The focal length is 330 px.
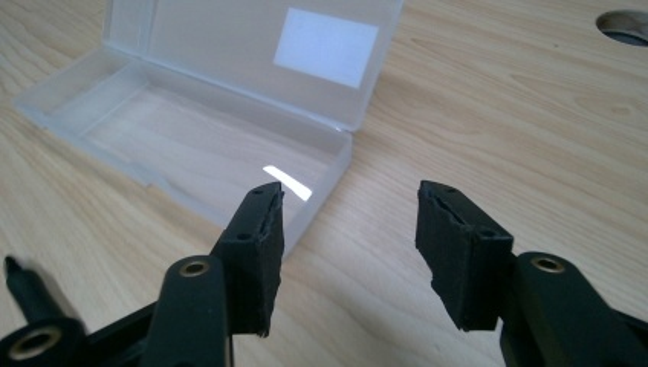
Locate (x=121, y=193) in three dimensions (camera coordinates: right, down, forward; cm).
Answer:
(-11.3, 0.6, 18.4)

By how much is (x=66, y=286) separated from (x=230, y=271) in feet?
0.441

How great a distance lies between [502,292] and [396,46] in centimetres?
21.6

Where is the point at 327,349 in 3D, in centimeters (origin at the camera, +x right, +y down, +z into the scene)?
(0.2, 6.6, 13.2)

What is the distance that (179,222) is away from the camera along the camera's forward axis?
171 mm

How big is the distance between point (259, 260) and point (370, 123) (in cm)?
15.0

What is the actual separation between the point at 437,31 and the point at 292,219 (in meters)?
0.191

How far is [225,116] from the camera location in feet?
0.706

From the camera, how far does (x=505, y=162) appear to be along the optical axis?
17.9cm

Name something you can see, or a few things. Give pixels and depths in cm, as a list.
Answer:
- box (207, 146): 20.1 cm

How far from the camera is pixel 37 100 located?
0.793 feet

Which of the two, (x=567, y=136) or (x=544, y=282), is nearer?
(x=544, y=282)

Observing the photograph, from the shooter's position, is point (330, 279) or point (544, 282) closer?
point (544, 282)

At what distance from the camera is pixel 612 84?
8.17 inches

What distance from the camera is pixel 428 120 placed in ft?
0.661

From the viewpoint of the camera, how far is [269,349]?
0.133 m

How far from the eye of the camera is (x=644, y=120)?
0.189 m
